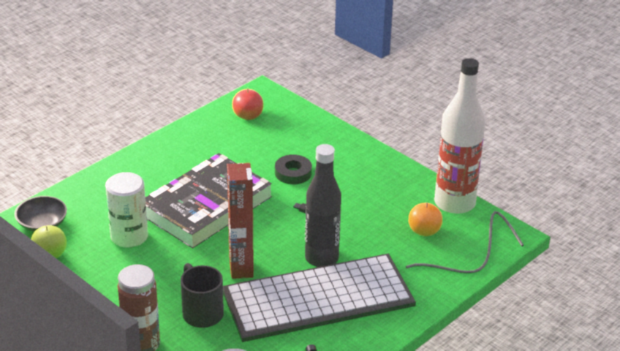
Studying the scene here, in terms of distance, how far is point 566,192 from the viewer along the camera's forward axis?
11.541 feet

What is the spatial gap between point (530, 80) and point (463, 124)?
5.715 ft

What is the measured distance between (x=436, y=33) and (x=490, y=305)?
126.9cm

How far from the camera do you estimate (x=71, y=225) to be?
2.342 metres

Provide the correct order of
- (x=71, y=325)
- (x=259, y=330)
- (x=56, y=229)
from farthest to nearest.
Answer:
(x=56, y=229) > (x=259, y=330) > (x=71, y=325)

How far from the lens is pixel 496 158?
11.930 ft

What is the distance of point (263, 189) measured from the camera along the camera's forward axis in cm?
238.7

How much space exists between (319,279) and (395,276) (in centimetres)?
13.1

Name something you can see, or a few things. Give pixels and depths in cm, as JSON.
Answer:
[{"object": "bowl", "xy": [40, 212], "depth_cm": 236.3}, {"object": "can", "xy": [126, 209], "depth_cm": 223.9}]

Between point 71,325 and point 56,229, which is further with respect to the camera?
point 56,229

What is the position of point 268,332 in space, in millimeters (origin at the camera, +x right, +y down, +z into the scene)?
(-67, 254, 2116)

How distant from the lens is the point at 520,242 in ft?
7.613

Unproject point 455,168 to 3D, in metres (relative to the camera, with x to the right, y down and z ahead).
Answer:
(0.259, -0.012, 2.330)

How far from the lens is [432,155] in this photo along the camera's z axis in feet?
11.947

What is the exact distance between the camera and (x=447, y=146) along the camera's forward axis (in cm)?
231.5

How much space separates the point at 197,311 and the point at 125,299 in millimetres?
150

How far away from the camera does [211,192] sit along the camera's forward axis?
237.5 centimetres

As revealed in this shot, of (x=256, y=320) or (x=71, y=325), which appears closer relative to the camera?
(x=71, y=325)
